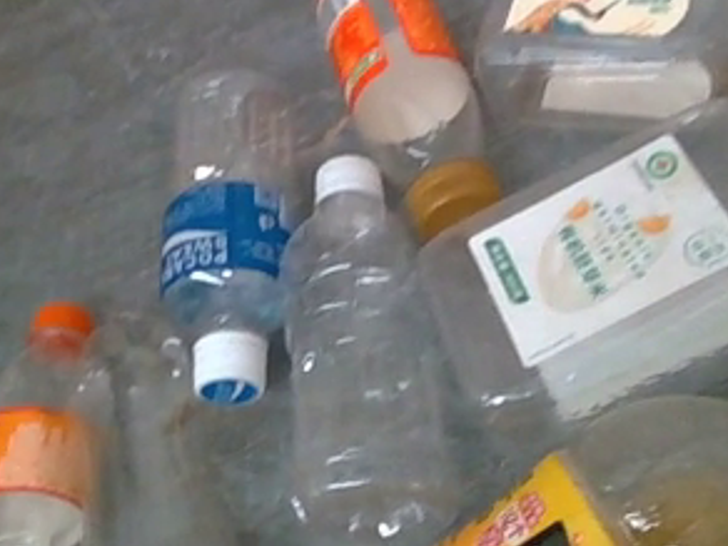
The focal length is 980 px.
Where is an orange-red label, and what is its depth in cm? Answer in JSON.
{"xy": [23, 447], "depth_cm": 41.3}
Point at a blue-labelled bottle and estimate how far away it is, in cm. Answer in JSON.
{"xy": [228, 215], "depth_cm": 42.7}
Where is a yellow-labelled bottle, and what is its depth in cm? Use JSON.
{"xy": [639, 527], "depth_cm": 28.3}
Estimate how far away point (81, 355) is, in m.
0.464
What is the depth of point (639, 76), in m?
0.398
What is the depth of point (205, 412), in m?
0.447
